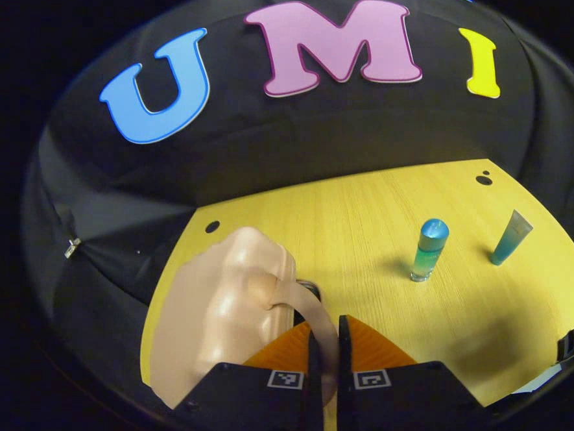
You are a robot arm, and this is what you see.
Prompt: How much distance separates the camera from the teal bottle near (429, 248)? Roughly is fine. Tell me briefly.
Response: Roughly 23 centimeters.

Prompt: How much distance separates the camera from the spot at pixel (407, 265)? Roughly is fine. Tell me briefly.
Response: Roughly 33 centimeters.

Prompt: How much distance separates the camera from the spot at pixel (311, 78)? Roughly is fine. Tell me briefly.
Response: Roughly 36 centimeters.

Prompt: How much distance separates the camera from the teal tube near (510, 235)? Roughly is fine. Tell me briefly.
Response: Roughly 18 centimeters.

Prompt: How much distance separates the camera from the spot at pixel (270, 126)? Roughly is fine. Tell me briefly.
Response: Roughly 47 centimeters.

